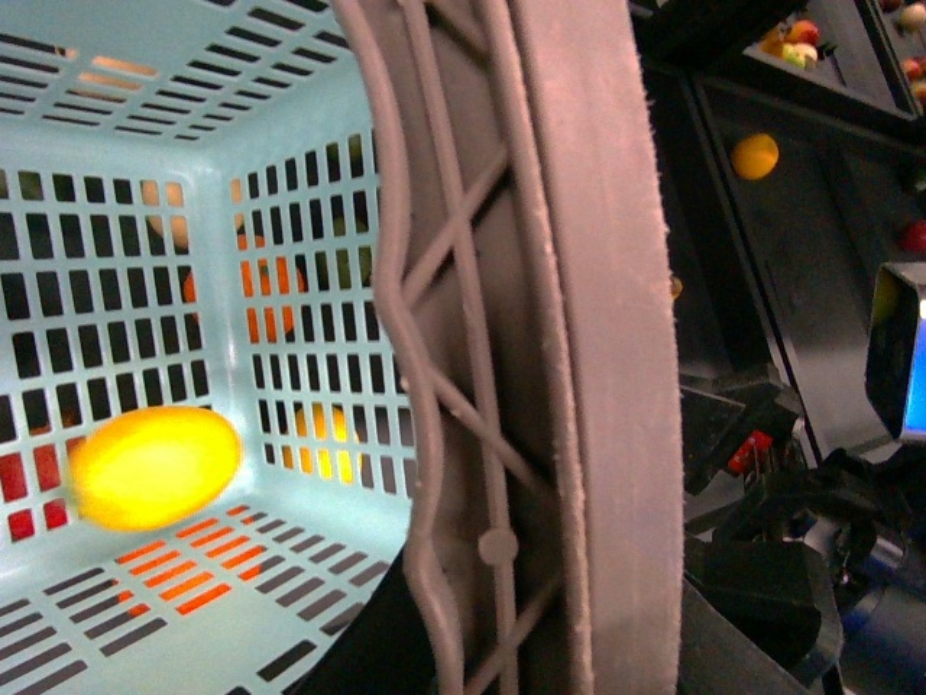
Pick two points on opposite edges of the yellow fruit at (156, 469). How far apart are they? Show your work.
Physical size ≈ 5.8 cm
Edge pixels: (142, 410), (170, 523)
Apparent size = √((170 - 142)² + (523 - 410)²) = 116 px
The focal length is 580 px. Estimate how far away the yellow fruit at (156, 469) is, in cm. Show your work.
Distance = focal length · physical size / apparent size = 580 · 5.8 / 116 = 29.0 cm
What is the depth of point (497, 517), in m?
0.071
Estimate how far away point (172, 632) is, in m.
0.242
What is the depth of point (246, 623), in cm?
24.7
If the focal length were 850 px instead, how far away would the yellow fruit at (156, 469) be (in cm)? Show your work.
Distance = focal length · physical size / apparent size = 850 · 5.8 / 116 = 42.5 cm
